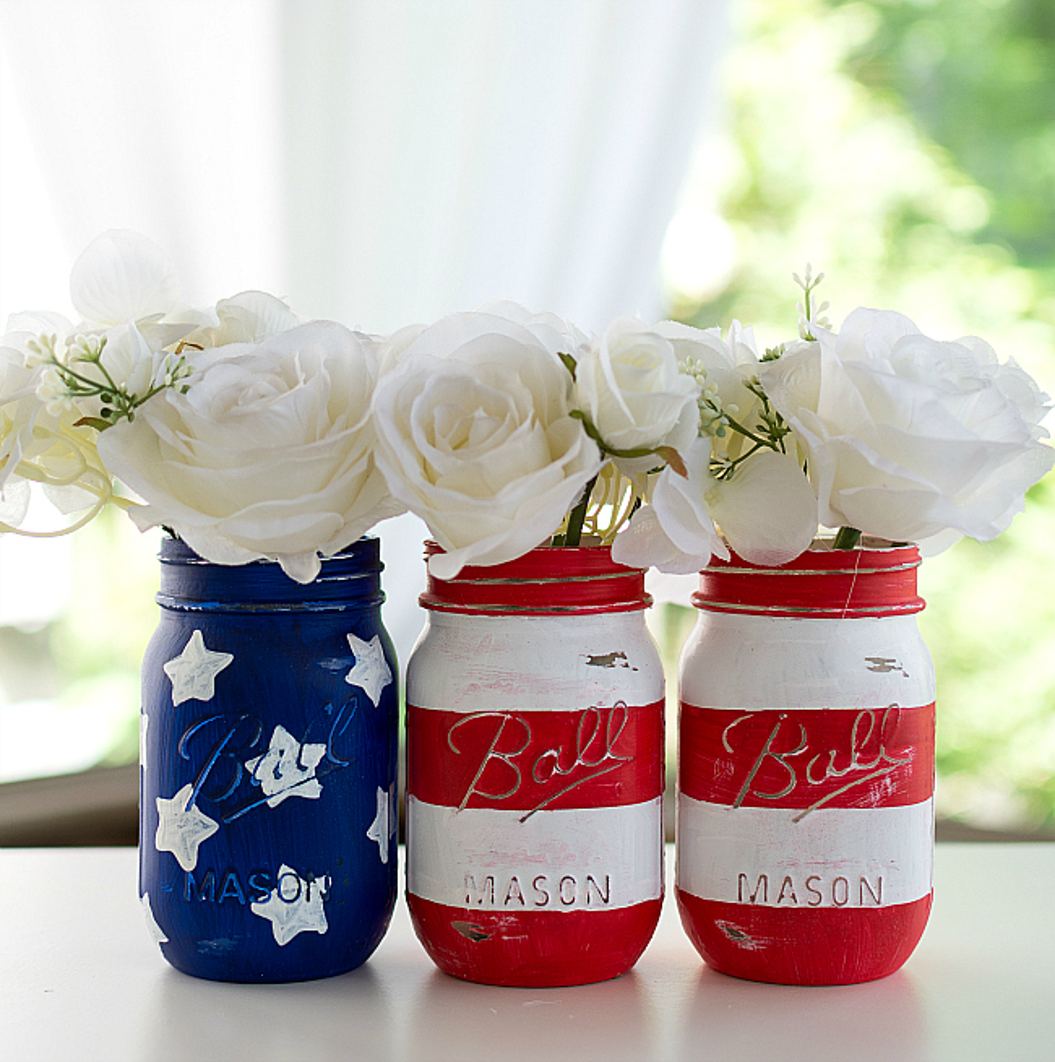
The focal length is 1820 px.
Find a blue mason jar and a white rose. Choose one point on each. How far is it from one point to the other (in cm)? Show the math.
Blue mason jar: at (270, 768), depth ≈ 53.4 cm
White rose: at (262, 452), depth ≈ 49.2 cm
Offset in the image plane ≈ 9.1 cm
Depth offset = 53.4 - 49.2 = 4.2 cm
Distance = sqrt(offset in the image plane^2 + depth offset^2) = sqrt(9.1^2 + 4.2^2) = 10.0 cm
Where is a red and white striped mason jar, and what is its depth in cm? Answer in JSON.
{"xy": [534, 772], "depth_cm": 52.9}
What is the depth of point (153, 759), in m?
0.548
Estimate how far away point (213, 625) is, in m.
0.538
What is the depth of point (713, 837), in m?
0.546
